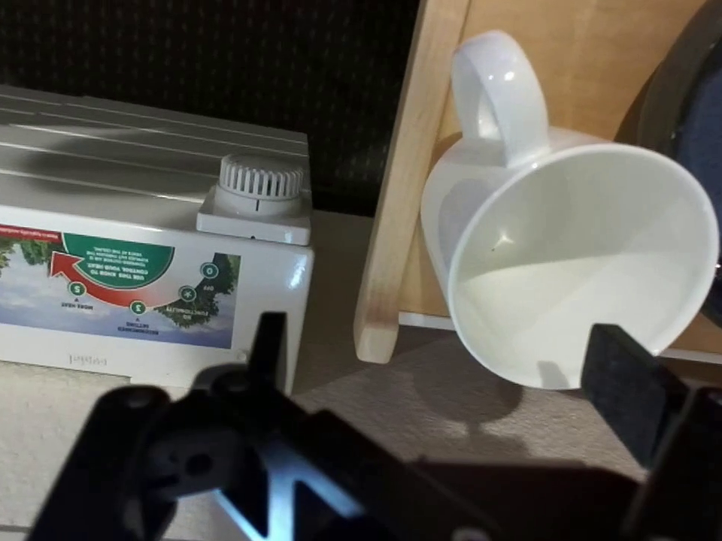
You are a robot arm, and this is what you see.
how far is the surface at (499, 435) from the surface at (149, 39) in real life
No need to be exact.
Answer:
Around 82cm
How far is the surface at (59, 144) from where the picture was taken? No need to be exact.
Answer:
Around 52cm
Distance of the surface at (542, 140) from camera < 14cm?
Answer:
No
